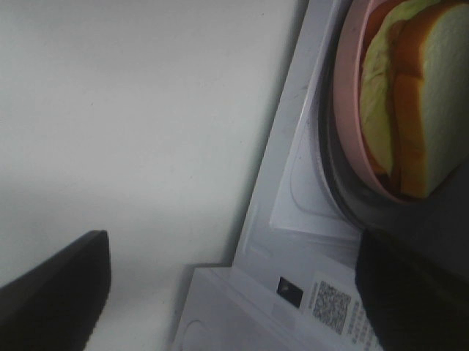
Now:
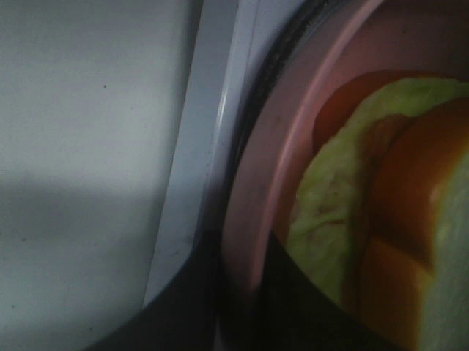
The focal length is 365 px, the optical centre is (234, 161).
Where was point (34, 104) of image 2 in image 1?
[234, 18]
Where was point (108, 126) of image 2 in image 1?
[260, 36]
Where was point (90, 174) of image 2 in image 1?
[250, 59]
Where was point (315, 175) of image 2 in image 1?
[368, 56]
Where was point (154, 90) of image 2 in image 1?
[281, 21]
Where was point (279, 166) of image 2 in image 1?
[361, 37]
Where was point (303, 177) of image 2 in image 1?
[363, 56]
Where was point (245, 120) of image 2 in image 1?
[337, 31]
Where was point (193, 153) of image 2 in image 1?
[311, 45]
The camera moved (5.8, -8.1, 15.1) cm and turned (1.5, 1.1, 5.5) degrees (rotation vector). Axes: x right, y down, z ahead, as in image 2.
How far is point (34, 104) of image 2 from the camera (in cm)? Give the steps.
Match in image 1: (234, 18)
Lens distortion: small
Without the rotation = (234, 18) rotated by (-1.5, -1.1, -5.5) degrees = (214, 30)
Disparity in x = 214 - 34 = 180 px
Pixels from centre = 214 - 234 = -20 px
Depth = (focal length · move right - pixels from centre · move ahead) / disparity = (365 · 5.8 - (-20) · 15.1) / 180 = (2117 - (-302)) / 180 = 2419 / 180 = 13.4 cm
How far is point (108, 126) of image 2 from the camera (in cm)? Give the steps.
Match in image 1: (260, 36)
Lens distortion: small
Without the rotation = (260, 36) rotated by (-1.5, -1.1, -5.5) degrees = (241, 45)
Disparity in x = 241 - 108 = 133 px
Pixels from centre = 241 - 234 = 7 px
Depth = (focal length · move right - pixels from centre · move ahead) / disparity = (365 · 5.8 - 7 · 15.1) / 133 = (2117 - 105.7) / 133 = 2011.3 / 133 = 15.1 cm
